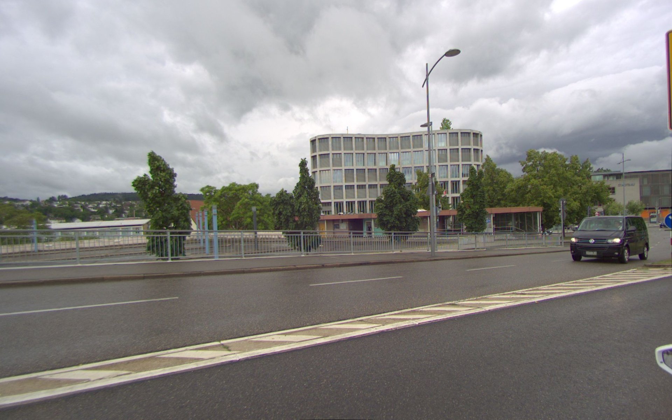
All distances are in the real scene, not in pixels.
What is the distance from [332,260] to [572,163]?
4895cm

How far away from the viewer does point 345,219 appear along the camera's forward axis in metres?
47.4

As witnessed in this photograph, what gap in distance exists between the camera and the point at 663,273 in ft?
30.5

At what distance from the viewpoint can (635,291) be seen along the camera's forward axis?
275 inches

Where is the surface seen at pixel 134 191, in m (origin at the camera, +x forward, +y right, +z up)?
(11.85, -7.03, 0.69)

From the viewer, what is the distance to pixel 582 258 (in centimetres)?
1466

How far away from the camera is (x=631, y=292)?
22.7 feet

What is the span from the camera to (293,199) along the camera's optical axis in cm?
1504

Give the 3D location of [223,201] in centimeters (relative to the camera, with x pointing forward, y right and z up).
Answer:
(5903, -1975, 182)

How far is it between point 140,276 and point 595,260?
16.1 m

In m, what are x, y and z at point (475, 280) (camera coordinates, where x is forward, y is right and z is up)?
(8.83, 3.51, -1.68)

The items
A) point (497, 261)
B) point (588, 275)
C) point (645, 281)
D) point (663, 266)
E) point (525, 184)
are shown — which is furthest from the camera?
point (525, 184)

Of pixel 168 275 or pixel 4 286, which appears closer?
pixel 4 286

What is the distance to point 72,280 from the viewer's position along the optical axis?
27.1 ft

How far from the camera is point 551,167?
4311cm

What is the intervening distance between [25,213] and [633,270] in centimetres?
6429

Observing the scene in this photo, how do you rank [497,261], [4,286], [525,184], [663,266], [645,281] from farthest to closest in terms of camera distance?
[525,184] > [497,261] > [663,266] > [645,281] > [4,286]

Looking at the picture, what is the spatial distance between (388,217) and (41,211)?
56004 mm

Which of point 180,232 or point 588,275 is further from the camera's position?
point 180,232

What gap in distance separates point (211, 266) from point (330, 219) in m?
37.9

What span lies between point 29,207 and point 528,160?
71.2 metres

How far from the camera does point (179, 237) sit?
13209 millimetres

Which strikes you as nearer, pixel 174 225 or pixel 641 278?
pixel 641 278
